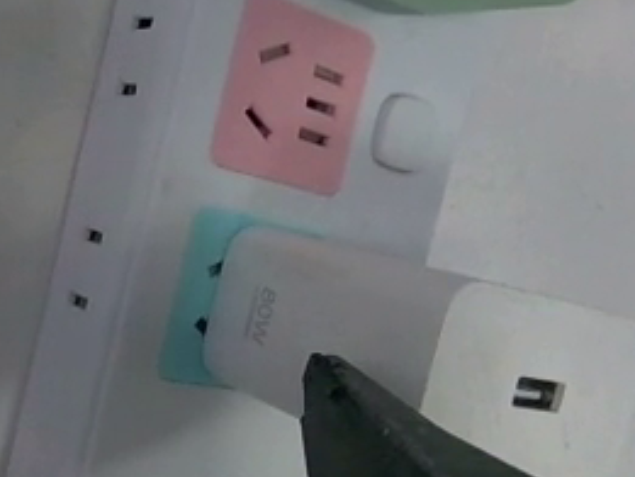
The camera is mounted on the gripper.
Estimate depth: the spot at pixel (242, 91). 18.2 cm.
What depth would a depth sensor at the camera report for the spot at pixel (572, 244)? 30.2 cm.
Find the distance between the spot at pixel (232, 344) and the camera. 17.9 cm.
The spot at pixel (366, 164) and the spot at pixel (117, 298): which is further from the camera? The spot at pixel (366, 164).
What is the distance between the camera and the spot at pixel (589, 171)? 30.1 cm.
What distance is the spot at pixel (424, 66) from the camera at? 20.9 cm.
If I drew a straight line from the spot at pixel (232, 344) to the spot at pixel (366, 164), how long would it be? 5.0 cm.
